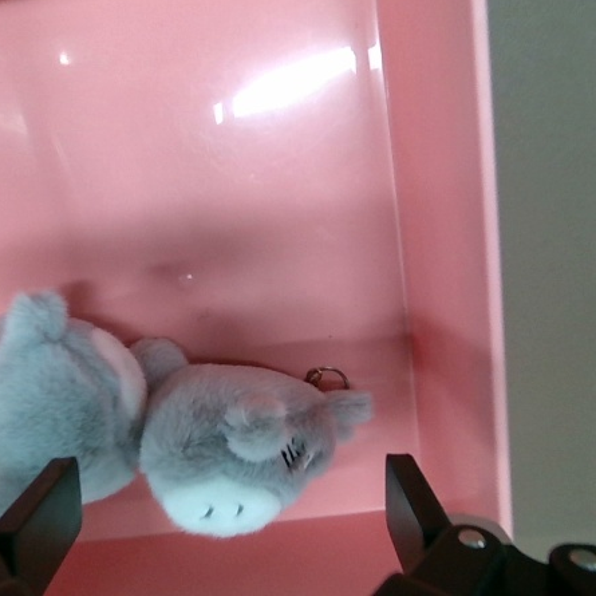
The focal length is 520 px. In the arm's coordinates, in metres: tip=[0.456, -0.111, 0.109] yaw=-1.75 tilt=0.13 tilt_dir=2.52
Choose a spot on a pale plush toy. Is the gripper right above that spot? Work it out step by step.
Pale plush toy: at (239, 438)
Going straight down, the gripper lands at: (247, 385)
Gap right in the picture ~ -0.002 m
Gap up in the picture ~ -0.013 m
Picture right, in the arm's axes = (cos(yaw), sin(yaw)) = (cos(-1.75), sin(-1.75)) = (-0.178, -0.984)
Picture up, in the arm's axes = (-sin(yaw), cos(yaw)) = (0.984, -0.178)
Move = gap right * picture right + gap up * picture up = -0.002 * (-0.178, -0.984) + (-0.013) * (0.984, -0.178) = (-0.012, 0.004) m
Target = tip + move = (0.456, -0.111) + (-0.012, 0.004) = (0.444, -0.107) m
Distance to move = sqrt((-0.012)**2 + 0.004**2) = 0.013 m
Lined up (within 0.02 m)? 0.013 < 0.02, so yes
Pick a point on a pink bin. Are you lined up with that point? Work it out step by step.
Pink bin: at (232, 147)
Going straight down, the gripper lands at: (247, 385)
Gap right in the picture ~ -0.009 m
Gap up in the picture ~ 0.099 m
Picture right, in the arm's axes = (cos(yaw), sin(yaw)) = (cos(-1.75), sin(-1.75)) = (-0.178, -0.984)
Picture up, in the arm's axes = (-sin(yaw), cos(yaw)) = (0.984, -0.178)
Move = gap right * picture right + gap up * picture up = -0.009 * (-0.178, -0.984) + 0.099 * (0.984, -0.178) = (0.099, -0.009) m
Target = tip + move = (0.456, -0.111) + (0.099, -0.009) = (0.555, -0.120) m
Distance to move = sqrt(0.099**2 + (-0.009)**2) = 0.099 m
Lined up (within 0.02 m)? 0.099 >= 0.02, so no
